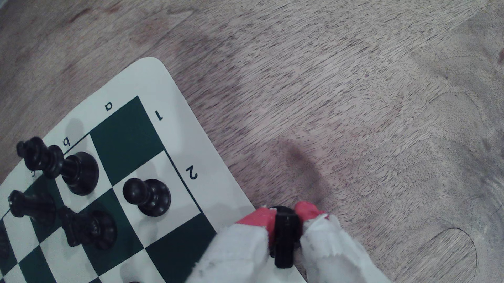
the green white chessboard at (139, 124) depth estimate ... 17 cm.
